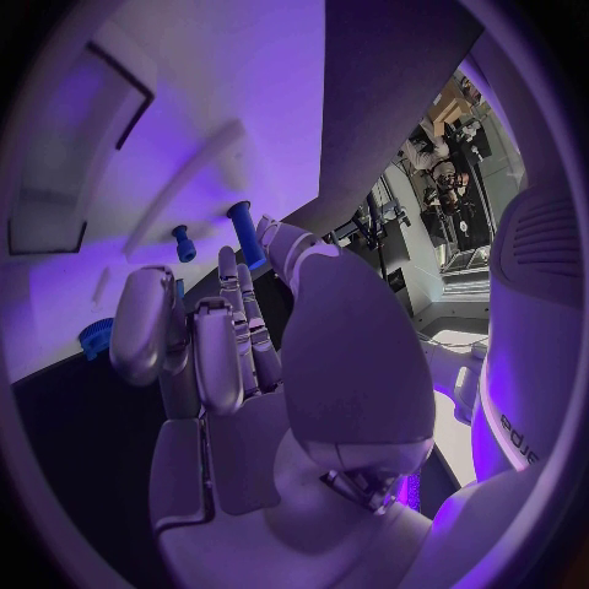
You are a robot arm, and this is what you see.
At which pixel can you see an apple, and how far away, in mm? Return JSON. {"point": null, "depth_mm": null}
how far the peg seen at (244,231) from the surface at (168,188)
Use mm. Return JSON. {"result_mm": 62}
Who's farther from the camera here, the surface at (325,156) or the surface at (178,231)? Return JSON. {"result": "surface at (325,156)"}
